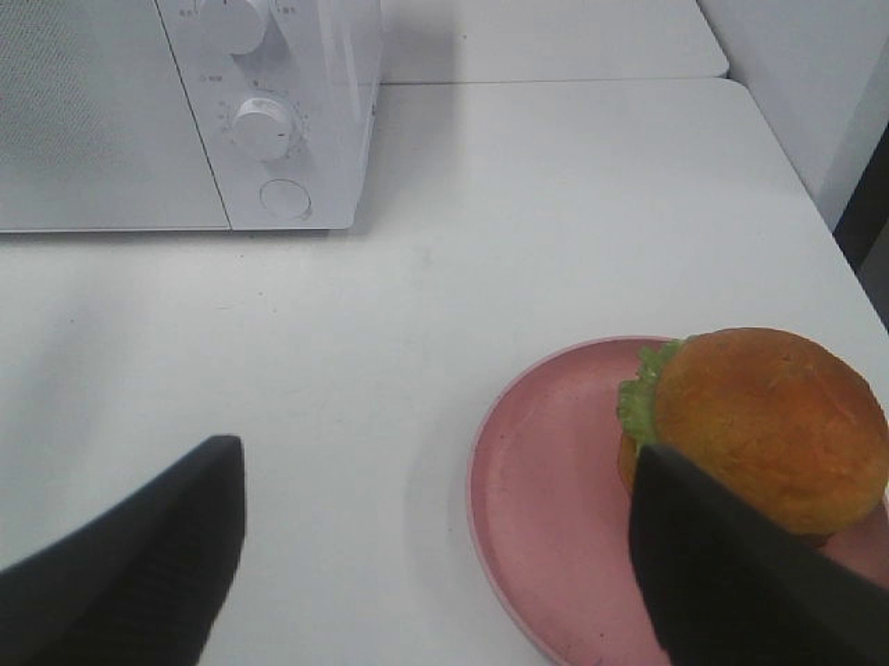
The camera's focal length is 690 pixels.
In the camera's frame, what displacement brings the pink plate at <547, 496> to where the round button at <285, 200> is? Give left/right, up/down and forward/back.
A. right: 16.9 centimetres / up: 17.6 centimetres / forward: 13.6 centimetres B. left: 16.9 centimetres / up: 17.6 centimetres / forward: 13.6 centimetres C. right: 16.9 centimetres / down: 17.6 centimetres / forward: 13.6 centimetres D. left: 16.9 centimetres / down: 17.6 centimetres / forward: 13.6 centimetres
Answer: B
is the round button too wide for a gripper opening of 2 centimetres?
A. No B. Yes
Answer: B
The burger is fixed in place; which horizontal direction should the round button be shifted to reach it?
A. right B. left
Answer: A
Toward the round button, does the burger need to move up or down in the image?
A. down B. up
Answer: B
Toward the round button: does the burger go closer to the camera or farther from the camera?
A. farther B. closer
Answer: A
